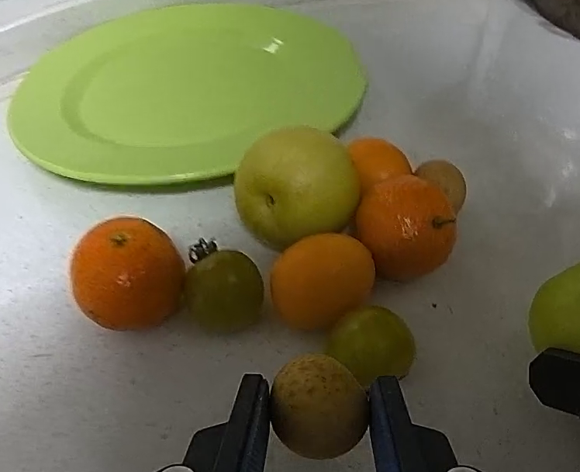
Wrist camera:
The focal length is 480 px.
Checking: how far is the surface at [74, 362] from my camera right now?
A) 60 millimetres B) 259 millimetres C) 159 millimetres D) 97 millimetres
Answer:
C)
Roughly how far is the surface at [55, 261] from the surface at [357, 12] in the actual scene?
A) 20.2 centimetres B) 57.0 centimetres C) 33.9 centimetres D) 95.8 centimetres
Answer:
C)
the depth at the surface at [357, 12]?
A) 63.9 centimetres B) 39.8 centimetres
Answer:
B)
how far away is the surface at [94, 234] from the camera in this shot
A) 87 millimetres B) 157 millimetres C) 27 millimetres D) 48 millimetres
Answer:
B)
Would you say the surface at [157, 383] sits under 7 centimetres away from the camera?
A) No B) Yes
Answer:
A)
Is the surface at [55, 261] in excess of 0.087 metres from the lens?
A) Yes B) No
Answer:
A)
